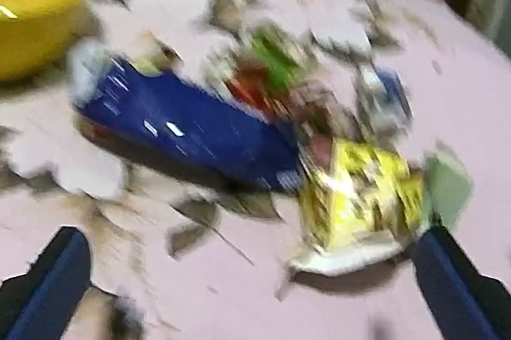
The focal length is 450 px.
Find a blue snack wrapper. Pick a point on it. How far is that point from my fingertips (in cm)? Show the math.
Where the fingertips would meet: pixel (247, 226), depth ≈ 13.1 cm
Blue snack wrapper: pixel (167, 115), depth ≈ 20.1 cm
Forward = object depth - fingertip depth = 20.1 - 13.1 = 7.0 cm
Right of the fingertips ≈ -3.7 cm
Down from the fingertips ≈ -3.3 cm
Straight-line distance = √(forward² + right² + down²) = √(7.0² + (-3.7)² + (-3.3)²) = 8.6 cm
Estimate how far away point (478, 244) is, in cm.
18.4
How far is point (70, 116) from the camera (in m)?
0.233
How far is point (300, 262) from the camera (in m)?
0.154
